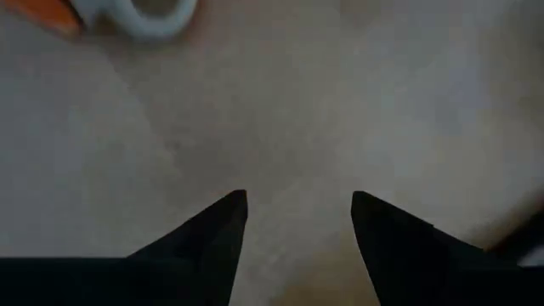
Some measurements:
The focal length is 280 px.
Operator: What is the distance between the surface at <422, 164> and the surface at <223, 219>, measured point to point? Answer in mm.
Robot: Roughly 150 mm in a straight line.
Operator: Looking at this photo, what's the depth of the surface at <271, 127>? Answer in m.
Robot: 0.154 m from the camera.
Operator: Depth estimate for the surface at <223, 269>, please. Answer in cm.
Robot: It's about 7.2 cm away.
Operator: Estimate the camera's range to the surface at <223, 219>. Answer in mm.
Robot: Roughly 76 mm.
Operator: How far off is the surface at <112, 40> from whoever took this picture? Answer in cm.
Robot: Somewhere near 13.6 cm.
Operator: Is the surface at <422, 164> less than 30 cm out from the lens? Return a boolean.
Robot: true
